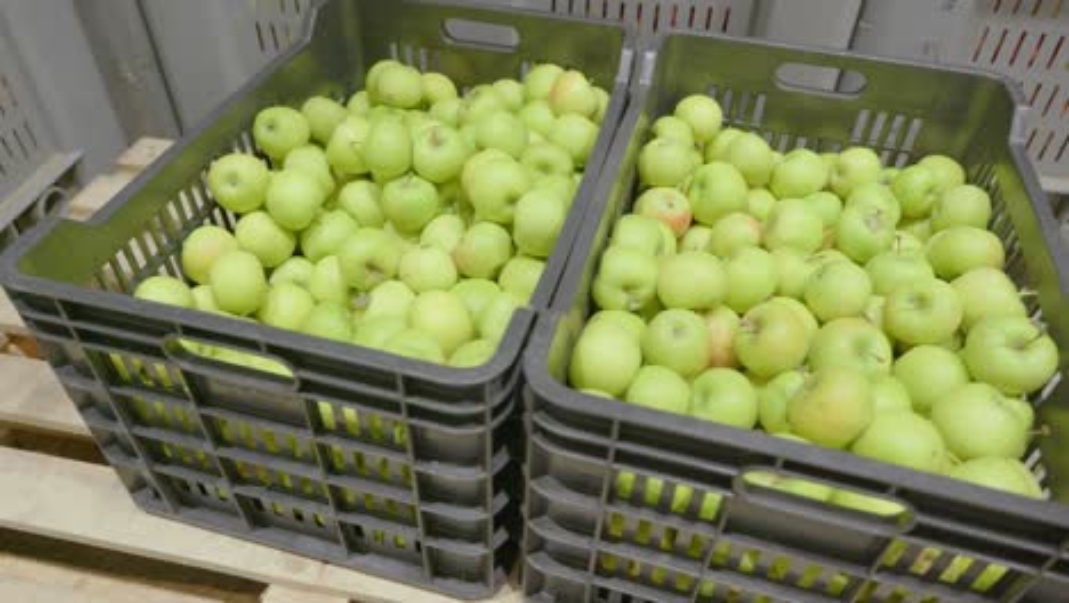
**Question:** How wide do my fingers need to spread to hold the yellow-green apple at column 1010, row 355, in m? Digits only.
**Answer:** 0.071

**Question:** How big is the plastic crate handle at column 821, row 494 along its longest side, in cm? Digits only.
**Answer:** 11.9

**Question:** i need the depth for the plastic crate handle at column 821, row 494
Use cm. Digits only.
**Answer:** 70.4

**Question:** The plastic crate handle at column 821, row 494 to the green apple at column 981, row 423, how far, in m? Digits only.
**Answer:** 0.143

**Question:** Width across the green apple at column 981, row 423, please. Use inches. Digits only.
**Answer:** 2.8

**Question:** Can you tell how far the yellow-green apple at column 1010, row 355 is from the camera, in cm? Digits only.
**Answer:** 79.2

